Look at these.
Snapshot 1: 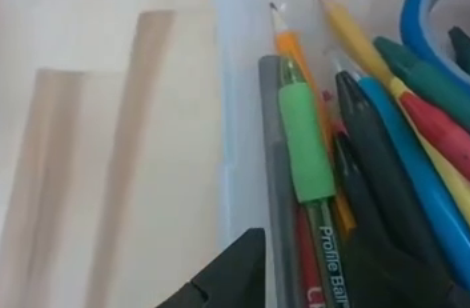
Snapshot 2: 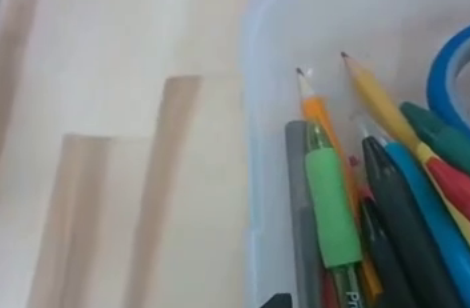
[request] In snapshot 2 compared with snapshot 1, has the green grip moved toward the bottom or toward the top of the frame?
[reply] toward the bottom
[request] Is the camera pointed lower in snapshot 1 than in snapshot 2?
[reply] yes
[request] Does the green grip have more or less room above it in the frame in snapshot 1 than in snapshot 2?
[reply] less
